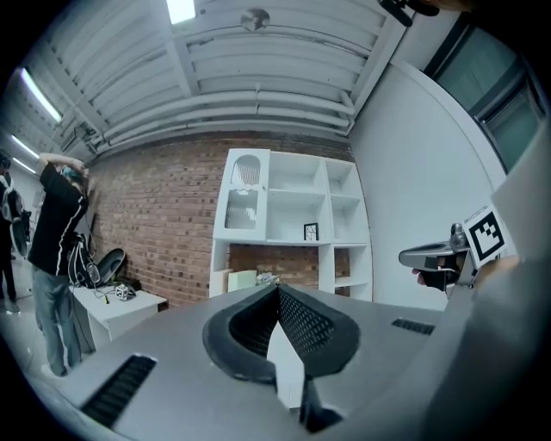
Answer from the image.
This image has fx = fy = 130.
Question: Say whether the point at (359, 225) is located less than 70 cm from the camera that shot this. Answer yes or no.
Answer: no

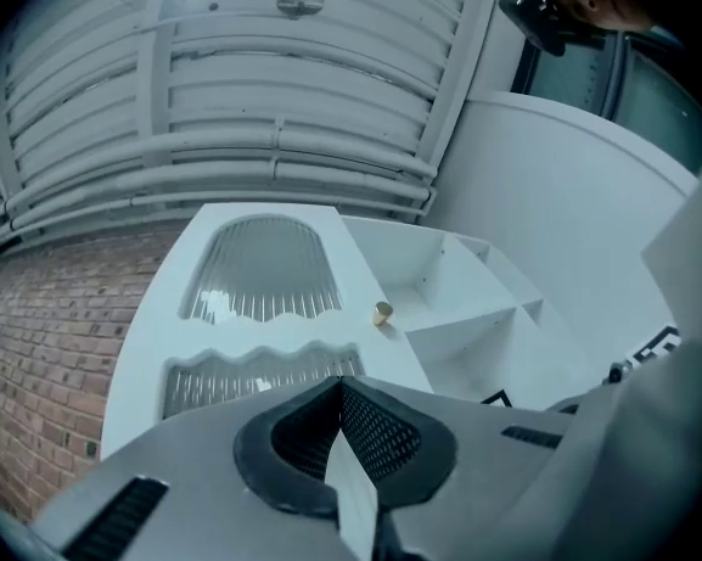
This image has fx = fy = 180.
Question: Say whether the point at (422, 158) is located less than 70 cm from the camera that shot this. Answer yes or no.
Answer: no

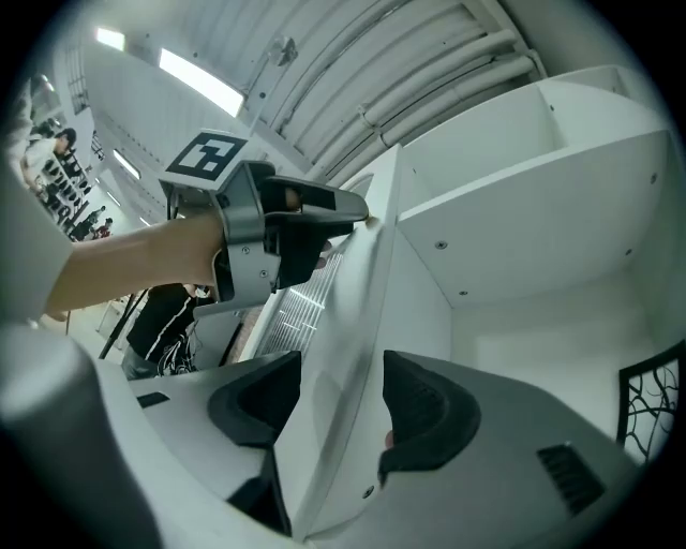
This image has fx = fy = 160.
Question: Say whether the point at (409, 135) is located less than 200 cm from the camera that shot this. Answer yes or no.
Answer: yes

